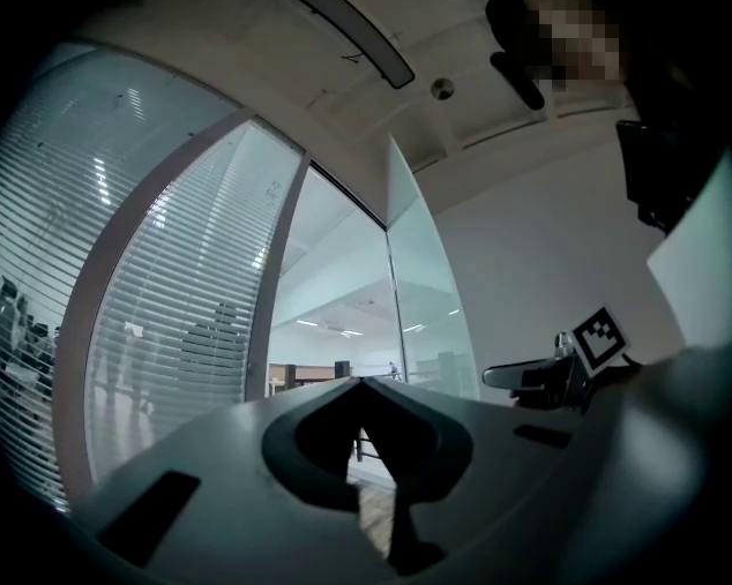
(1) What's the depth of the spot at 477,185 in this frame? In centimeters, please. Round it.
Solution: Relative to the camera, the spot at 477,185 sits at a depth of 148 cm.
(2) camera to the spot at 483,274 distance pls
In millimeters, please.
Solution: The spot at 483,274 has a depth from the camera of 1158 mm.
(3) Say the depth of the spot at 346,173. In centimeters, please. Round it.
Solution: The estimated depth of the spot at 346,173 from the camera is 118 cm.
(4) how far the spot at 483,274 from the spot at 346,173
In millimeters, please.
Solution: From the spot at 483,274 to the spot at 346,173 it is 1282 mm.
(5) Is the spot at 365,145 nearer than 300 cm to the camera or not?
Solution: Yes
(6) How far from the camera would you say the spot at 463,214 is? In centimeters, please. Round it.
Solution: The camera is separated from the spot at 463,214 by 139 cm.
